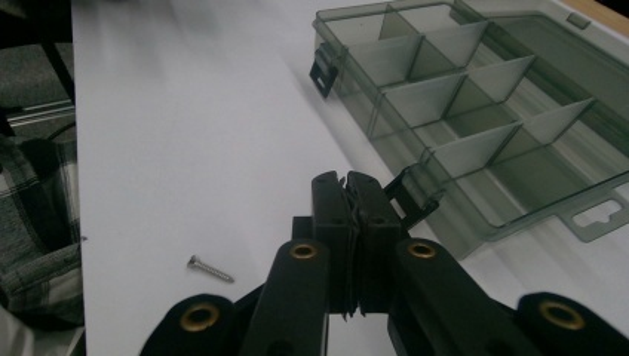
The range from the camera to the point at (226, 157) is two hundred eight millimetres.
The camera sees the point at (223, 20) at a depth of three hundred five millimetres.
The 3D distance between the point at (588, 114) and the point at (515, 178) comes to sixty-seven millimetres.
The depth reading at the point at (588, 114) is two hundred six millimetres.
